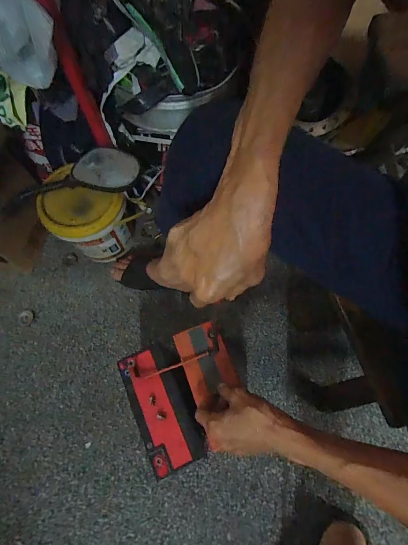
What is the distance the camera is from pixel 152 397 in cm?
41.6

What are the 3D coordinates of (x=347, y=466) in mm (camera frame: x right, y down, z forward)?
(129, 174, 252)

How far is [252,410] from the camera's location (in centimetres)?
32.6

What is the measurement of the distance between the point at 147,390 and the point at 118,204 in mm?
356

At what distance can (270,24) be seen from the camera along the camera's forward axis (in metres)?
0.212

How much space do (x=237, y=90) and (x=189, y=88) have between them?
0.557 feet

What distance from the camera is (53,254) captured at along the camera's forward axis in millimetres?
705

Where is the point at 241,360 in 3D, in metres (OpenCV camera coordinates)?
(0.079, 0.188, 0.602)

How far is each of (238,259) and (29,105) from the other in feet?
1.821

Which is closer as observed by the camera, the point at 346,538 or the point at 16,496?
the point at 346,538

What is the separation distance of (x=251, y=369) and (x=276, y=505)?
0.237 metres

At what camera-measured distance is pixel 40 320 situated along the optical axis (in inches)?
25.65

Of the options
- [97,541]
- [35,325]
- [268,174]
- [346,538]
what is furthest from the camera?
[35,325]

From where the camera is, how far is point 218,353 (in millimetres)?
447

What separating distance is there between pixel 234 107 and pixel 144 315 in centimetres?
48.2

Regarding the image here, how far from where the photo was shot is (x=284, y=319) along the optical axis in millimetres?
633

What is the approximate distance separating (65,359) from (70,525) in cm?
29.5

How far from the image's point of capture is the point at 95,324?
644mm

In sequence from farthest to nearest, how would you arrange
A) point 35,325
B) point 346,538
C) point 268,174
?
point 35,325 → point 346,538 → point 268,174

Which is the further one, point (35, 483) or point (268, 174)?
point (35, 483)

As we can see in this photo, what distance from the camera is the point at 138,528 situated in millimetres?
491

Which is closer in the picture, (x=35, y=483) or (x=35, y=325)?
(x=35, y=483)

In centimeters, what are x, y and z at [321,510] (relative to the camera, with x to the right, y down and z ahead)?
(20.5, 41.7, 48.8)
